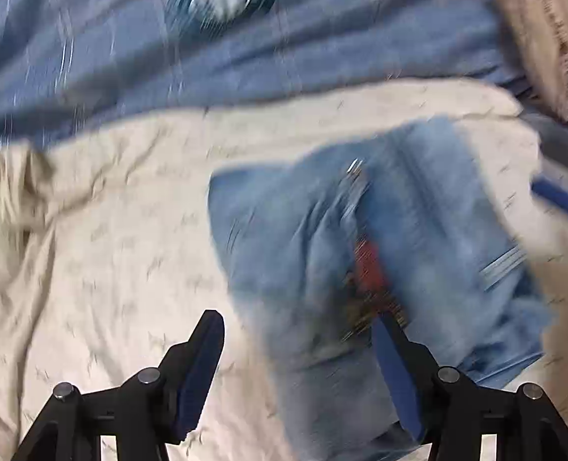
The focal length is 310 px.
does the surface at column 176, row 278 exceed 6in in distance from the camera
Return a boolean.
true
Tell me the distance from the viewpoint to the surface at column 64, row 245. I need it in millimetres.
291
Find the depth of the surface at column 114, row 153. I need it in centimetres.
35.6
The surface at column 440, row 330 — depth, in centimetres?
14.2
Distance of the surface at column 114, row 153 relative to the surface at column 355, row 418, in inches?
15.8
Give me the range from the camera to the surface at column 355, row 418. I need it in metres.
0.134
